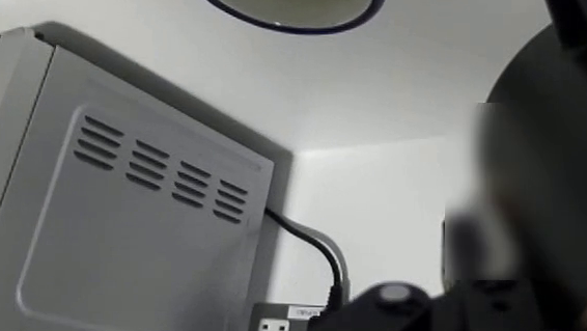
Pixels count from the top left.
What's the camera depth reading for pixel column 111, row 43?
56.6 centimeters

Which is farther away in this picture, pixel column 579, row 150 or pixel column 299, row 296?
pixel column 299, row 296

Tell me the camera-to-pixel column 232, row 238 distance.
64.6 centimeters

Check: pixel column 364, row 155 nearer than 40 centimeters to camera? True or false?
false

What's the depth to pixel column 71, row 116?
54.8 centimeters

